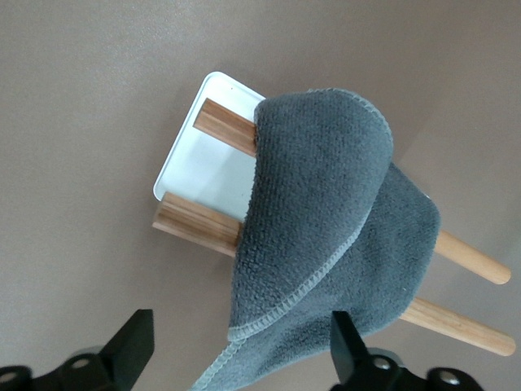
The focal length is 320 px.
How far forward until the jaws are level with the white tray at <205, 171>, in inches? 3.7in
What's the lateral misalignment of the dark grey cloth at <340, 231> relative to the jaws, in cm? right 4.3cm
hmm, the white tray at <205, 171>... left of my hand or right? left
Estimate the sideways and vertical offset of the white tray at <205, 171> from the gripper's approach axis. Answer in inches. left 1.4in, up 3.0in
